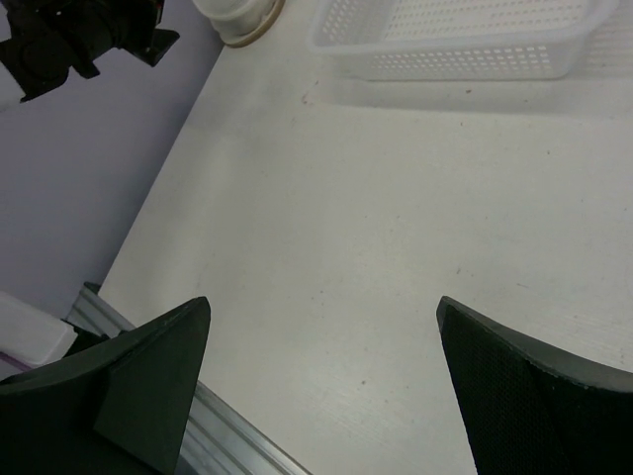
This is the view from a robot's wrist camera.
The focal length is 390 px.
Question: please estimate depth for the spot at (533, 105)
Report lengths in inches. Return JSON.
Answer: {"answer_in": 17.1}

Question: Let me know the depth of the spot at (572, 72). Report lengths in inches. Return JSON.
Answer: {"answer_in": 16.6}

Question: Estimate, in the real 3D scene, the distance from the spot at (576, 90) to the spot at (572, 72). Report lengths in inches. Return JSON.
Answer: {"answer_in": 0.9}

